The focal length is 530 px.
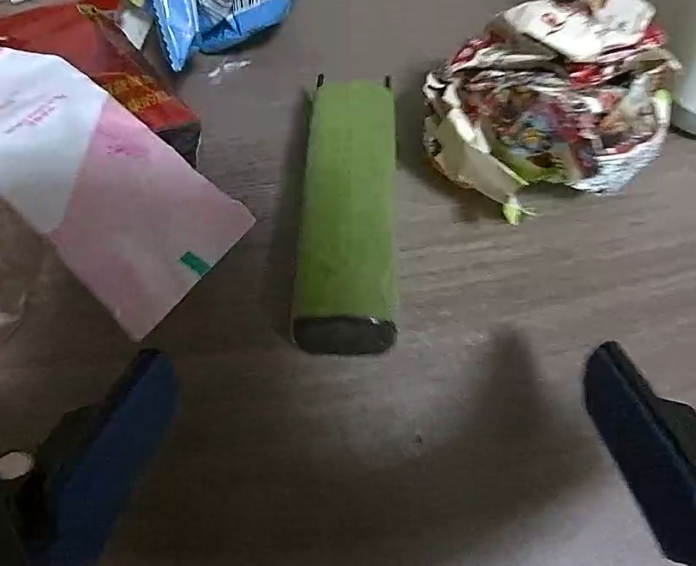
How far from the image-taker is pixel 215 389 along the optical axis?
134 millimetres

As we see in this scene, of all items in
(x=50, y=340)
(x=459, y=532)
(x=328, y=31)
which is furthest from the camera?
(x=328, y=31)

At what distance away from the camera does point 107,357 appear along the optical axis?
0.450 feet

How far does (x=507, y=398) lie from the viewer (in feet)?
0.436

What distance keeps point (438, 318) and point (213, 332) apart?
6.2 cm

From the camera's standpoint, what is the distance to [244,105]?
18.2 centimetres

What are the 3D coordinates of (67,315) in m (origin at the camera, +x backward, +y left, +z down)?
(-0.143, 0.085, 0.012)

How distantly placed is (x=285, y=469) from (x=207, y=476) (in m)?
0.020

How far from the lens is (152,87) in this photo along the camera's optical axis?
15.0 cm

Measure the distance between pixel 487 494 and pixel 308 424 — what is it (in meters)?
0.048

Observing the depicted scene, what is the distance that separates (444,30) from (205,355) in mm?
165

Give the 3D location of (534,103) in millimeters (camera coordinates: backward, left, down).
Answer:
(-127, -50, -47)

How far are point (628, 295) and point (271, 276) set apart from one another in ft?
0.356

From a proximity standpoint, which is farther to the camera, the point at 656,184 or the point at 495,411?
the point at 656,184

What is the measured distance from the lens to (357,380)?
0.136 meters

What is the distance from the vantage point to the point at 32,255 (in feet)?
0.497

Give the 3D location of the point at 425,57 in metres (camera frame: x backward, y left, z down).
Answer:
(-0.195, -0.031, -0.090)

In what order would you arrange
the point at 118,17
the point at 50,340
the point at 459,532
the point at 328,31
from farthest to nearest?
the point at 328,31, the point at 118,17, the point at 50,340, the point at 459,532

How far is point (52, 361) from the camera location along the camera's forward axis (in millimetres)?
136

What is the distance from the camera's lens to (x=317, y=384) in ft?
0.444

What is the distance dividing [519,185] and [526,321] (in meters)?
0.039

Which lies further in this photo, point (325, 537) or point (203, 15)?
point (203, 15)
